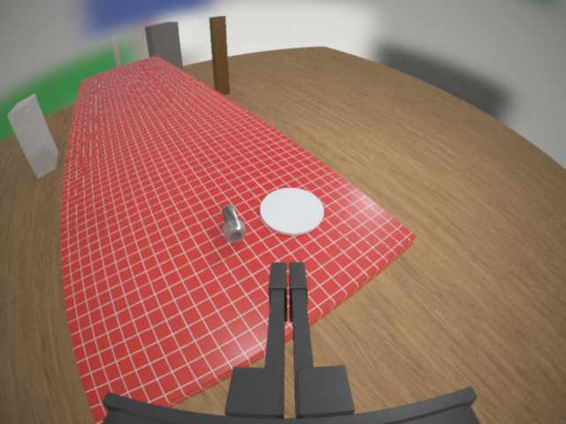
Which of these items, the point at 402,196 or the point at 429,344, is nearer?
the point at 429,344

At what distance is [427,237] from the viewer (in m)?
1.394

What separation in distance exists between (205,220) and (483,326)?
1.387 meters

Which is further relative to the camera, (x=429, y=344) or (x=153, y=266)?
(x=429, y=344)

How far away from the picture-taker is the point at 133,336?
258mm

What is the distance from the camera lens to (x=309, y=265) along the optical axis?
343 millimetres

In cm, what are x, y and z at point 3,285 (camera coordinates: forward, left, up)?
(97.9, 179.4, -47.5)

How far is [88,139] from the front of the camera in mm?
592

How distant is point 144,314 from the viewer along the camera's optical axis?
281 mm

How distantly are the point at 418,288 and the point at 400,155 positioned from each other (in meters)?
1.210

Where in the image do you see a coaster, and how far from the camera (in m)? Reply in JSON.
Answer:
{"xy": [292, 211], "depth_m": 0.406}

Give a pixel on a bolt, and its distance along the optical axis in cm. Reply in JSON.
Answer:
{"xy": [233, 225], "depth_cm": 34.7}

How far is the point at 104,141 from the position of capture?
22.61 inches

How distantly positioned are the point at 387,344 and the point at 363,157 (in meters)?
1.381

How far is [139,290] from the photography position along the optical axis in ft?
0.994

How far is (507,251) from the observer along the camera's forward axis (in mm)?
1307

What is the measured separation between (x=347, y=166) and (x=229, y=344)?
1726mm

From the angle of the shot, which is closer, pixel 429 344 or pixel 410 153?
pixel 429 344

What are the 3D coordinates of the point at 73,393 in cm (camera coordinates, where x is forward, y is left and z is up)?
(70.3, 90.8, -78.9)
